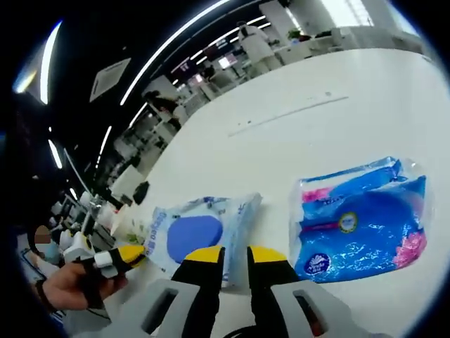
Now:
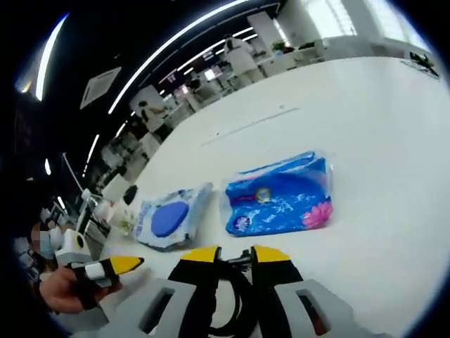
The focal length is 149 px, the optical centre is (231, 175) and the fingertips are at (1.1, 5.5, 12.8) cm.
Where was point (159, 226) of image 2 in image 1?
[180, 248]
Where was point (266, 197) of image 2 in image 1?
[352, 226]
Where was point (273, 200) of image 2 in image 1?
[359, 230]
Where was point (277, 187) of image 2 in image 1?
[367, 212]
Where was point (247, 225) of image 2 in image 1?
[325, 268]
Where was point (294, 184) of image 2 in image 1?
[386, 208]
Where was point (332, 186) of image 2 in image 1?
[429, 215]
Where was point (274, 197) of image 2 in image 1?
[361, 226]
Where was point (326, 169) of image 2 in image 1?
[426, 190]
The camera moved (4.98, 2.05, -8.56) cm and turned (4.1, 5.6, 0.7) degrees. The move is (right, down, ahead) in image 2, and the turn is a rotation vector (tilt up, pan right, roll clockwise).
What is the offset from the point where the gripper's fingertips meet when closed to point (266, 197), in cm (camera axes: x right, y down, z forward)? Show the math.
Match in image 1: (352, 226)
Lens distortion: too large to triangulate
Depth by eye ~ 18.2 cm
Right of the camera ~ 4.4 cm
Down from the camera ~ 2.8 cm
From the fingertips = (right, down, depth) - fingertips = (4.4, 2.8, 18.2) - (1.1, 5.5, 12.8) = (3.3, -2.7, 5.4) cm
Is that point where the fingertips would close? no
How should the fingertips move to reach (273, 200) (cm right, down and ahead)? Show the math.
Match in image 1: (359, 230)
Lens distortion: too large to triangulate
Depth by eye ~ 17.7 cm
Right of the camera = (x - centre x) * depth / focal length = (273 - 231) * 17.7 / 149 = 5.0 cm
Down from the camera = (y - centre y) * depth / focal length = (200 - 175) * 17.7 / 149 = 3.0 cm
From the fingertips = (right, down, depth) - fingertips = (5.0, 3.0, 17.7) - (1.1, 5.5, 12.8) = (3.9, -2.5, 4.9) cm
Is that point where the fingertips would close? no
